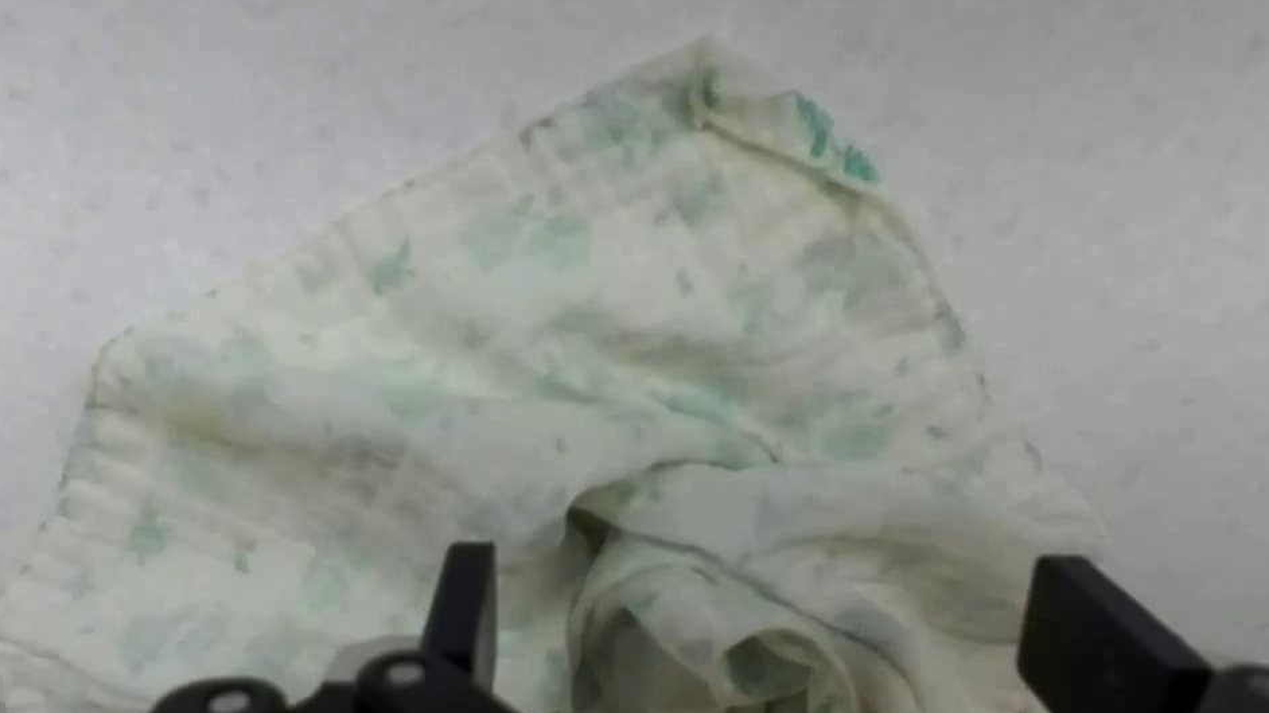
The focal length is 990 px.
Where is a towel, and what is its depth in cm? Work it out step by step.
Pixel: (467, 336)
Edge pixels: (57, 487), (995, 407)
Apparent span = sqrt((995 - 57)**2 + (487 - 407)**2) = 941 px
Actual span ~ 20.2 cm
Distance from the camera = focal length * actual span / apparent span = 990 * 20.2 / 941 = 21.3 cm
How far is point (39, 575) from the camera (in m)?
0.225
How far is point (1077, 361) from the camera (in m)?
0.207
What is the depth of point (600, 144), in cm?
19.3
